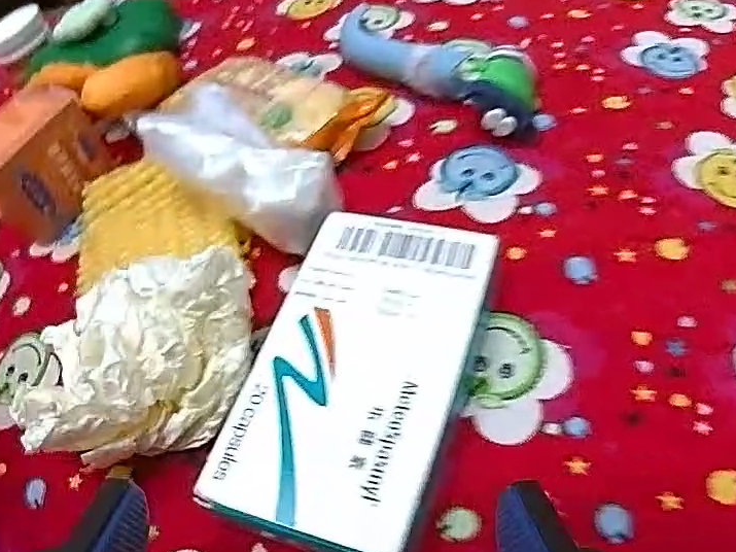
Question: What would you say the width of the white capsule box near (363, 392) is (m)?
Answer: roughly 0.050 metres

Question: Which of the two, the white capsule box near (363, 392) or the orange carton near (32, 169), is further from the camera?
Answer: The farther one is the orange carton.

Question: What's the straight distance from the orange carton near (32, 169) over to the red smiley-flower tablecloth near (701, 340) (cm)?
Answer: Looks like 23.6 centimetres.

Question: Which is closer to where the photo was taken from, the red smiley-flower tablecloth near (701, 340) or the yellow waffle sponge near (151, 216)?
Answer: The red smiley-flower tablecloth, by the look of it.

